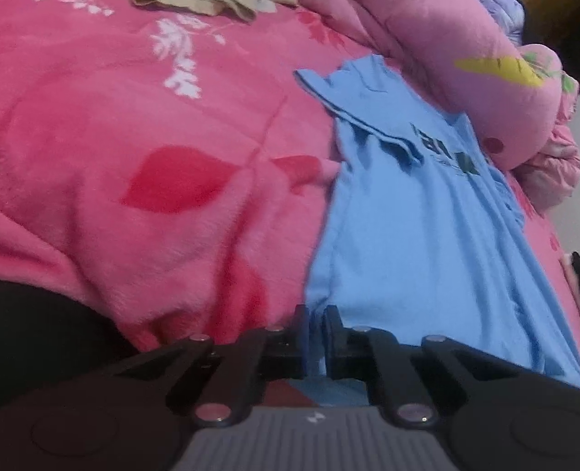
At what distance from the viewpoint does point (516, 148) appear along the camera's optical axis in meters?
0.597

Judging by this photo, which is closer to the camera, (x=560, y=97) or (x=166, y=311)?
(x=166, y=311)

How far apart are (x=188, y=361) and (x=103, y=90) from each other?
5.58 inches

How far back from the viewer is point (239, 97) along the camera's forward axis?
0.802ft

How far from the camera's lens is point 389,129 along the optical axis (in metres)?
0.335

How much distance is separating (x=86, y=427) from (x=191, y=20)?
1.126 ft

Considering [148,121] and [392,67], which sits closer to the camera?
[148,121]

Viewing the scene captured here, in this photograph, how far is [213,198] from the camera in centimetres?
13.8

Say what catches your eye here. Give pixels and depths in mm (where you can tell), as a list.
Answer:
- light blue T-shirt (422, 231)
- rolled pink quilt (449, 48): 502 mm
- pink floral blanket (138, 139): 135 mm

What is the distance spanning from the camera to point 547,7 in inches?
59.61

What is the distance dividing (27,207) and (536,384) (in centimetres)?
17.7

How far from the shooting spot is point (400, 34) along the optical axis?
1.740ft

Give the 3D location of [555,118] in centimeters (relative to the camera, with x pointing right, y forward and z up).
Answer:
(57.7, 54.9, 25.8)

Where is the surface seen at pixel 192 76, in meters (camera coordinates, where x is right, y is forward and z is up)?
(-0.073, 0.225, 0.116)

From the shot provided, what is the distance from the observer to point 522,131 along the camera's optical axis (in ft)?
1.826

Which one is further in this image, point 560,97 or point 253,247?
point 560,97

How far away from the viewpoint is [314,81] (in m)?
0.335

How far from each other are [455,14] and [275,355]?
2.107 feet
